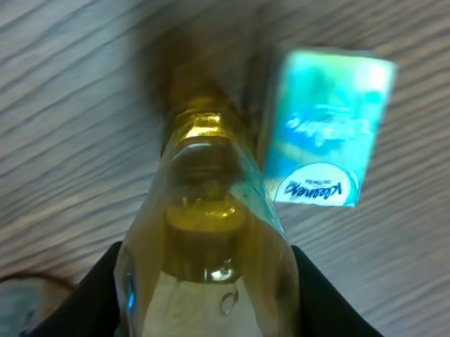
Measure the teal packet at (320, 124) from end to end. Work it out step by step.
Actual span ≈ 7.4 cm
Opposite edges: (297, 202), (343, 51)
Span in the image = √((343 - 297)² + (202 - 51)²) = 158 px
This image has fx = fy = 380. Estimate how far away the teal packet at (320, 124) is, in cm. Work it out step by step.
Distance = focal length · actual span / span in the image = 380 · 7.4 / 158 = 17.8 cm
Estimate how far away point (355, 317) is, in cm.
6.2
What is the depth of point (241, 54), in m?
0.183
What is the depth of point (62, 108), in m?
0.183
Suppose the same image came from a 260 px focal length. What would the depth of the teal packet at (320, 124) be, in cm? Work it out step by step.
Distance = focal length · actual span / span in the image = 260 · 7.4 / 158 = 12.2 cm
